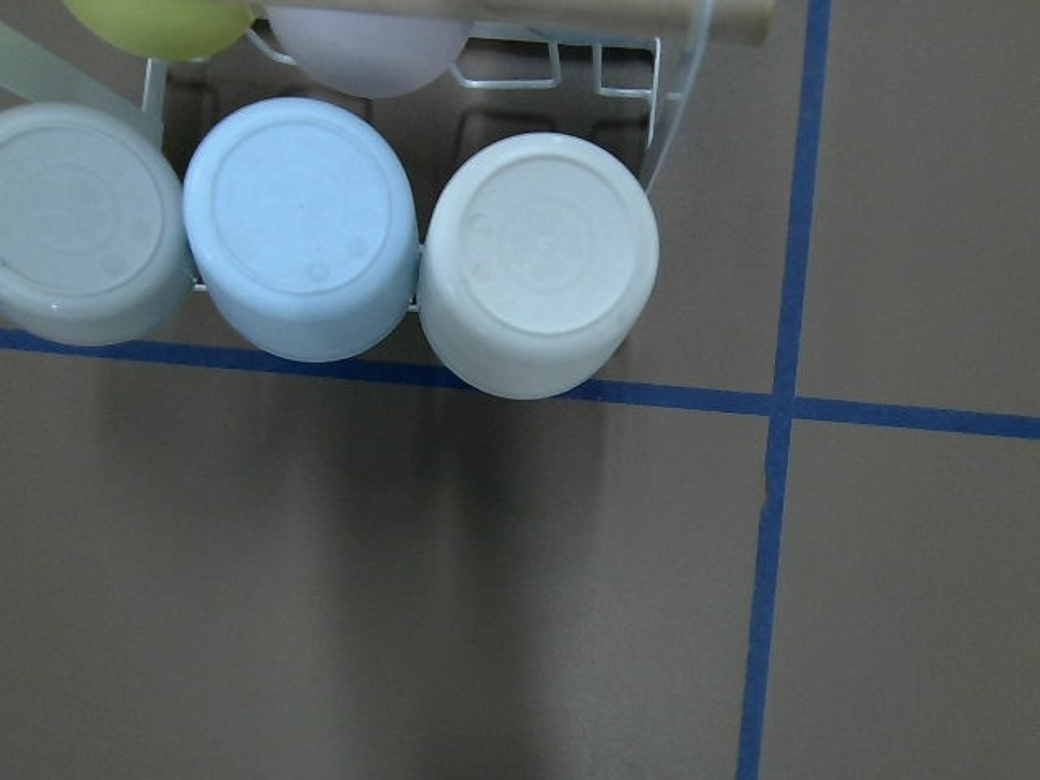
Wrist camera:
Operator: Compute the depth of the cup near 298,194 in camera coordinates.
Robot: 18.9 centimetres
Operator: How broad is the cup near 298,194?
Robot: 5.6 centimetres
